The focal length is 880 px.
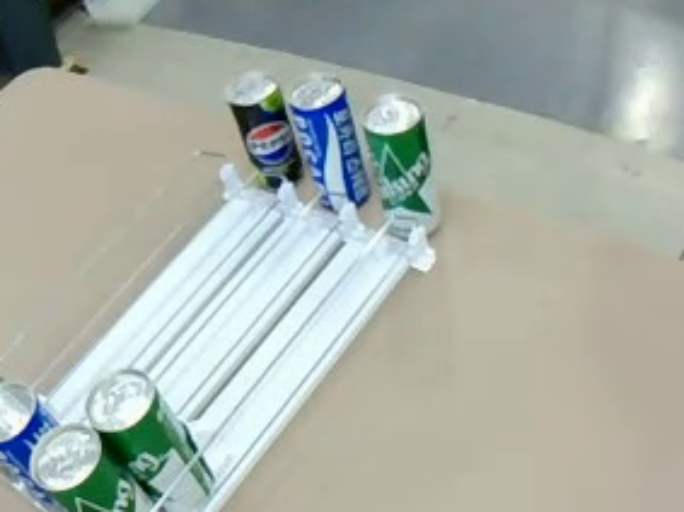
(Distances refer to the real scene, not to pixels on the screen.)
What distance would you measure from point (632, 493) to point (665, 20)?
2.206 metres

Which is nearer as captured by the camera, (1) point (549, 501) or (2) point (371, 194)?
(1) point (549, 501)

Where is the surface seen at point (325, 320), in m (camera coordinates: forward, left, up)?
(0.754, 0.014, -0.055)

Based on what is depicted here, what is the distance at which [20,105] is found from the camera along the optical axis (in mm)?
1128

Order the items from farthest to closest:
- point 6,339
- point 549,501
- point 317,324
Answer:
point 6,339 > point 317,324 > point 549,501

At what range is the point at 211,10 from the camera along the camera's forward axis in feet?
9.744

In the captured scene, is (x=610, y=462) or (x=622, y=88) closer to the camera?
(x=610, y=462)

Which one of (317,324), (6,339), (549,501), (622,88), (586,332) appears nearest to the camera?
(549,501)

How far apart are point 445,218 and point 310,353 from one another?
18.6 centimetres

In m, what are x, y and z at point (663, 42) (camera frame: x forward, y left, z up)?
(2.399, -0.941, 0.633)

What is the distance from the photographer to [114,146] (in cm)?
100.3

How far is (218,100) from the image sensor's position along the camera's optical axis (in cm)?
259.4

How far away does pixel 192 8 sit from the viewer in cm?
301.0

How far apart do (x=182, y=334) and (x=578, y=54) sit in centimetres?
195.9

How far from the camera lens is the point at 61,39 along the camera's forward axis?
10.096 feet

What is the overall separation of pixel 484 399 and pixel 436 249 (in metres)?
0.166

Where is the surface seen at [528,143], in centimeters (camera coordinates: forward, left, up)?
(220.9, -47.9, 29.2)

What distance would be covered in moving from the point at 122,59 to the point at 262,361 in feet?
7.783

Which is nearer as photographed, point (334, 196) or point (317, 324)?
point (317, 324)

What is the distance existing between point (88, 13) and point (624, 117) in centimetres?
198.6

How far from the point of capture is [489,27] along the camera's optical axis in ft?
8.481

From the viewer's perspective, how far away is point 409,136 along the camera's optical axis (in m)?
0.719

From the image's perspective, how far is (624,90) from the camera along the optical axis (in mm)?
2287
